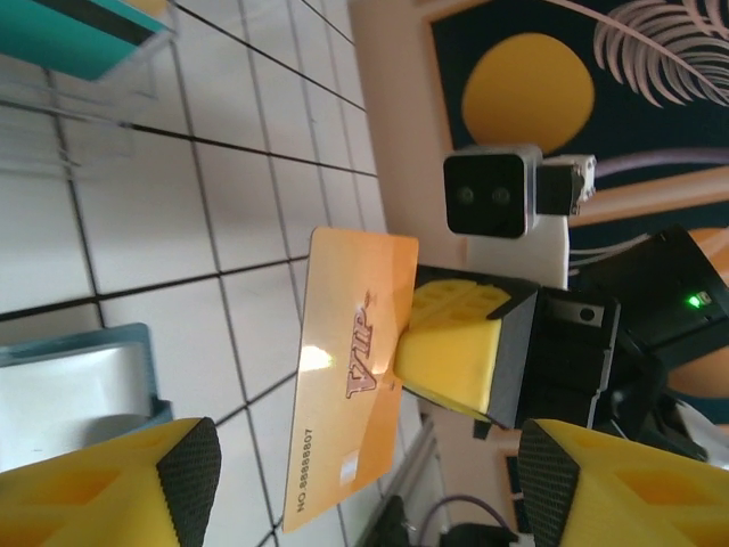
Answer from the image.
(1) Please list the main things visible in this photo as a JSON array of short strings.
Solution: ["orange card", "yellow and black gripper fingers", "robot arm with a camera module", "white tiled surface", "blue-rimmed white tray", "teal object", "dark decorative panel with a feather design"]
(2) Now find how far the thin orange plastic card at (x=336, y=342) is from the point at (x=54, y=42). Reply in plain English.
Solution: Roughly 182 mm in a straight line.
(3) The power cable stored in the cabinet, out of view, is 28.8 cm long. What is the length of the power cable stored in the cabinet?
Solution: The power cable stored in the cabinet is 28.8 cm long.
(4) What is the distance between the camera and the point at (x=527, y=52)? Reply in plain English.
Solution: Around 651 mm.
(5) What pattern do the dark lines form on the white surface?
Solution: A grid of tiles
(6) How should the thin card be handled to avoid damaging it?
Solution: It should be gripped gently and kept flat so that it does not bend or become scratched.
